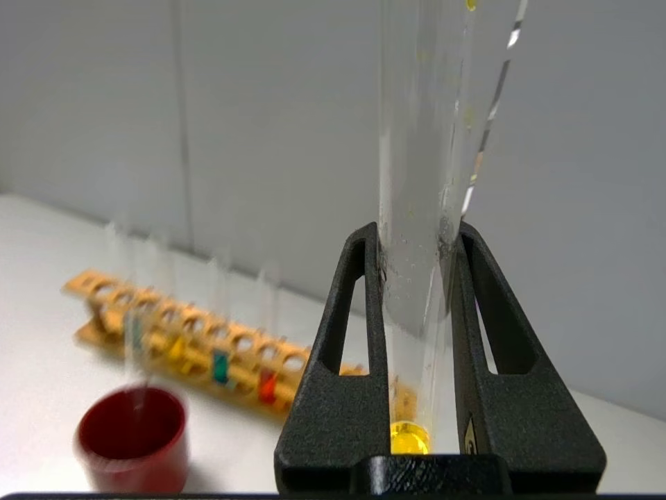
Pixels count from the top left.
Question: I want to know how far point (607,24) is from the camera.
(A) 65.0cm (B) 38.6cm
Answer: B

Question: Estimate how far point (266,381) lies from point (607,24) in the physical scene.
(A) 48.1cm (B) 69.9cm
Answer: A

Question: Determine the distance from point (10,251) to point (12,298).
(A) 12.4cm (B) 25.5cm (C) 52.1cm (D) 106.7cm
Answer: A

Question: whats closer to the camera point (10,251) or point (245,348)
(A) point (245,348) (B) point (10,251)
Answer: A

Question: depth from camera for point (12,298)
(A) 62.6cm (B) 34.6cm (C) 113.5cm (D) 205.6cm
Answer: A

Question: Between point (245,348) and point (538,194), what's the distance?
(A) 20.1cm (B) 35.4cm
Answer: B

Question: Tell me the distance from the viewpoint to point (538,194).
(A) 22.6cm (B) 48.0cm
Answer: B

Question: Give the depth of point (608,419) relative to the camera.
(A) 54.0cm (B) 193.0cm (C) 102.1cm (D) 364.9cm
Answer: A

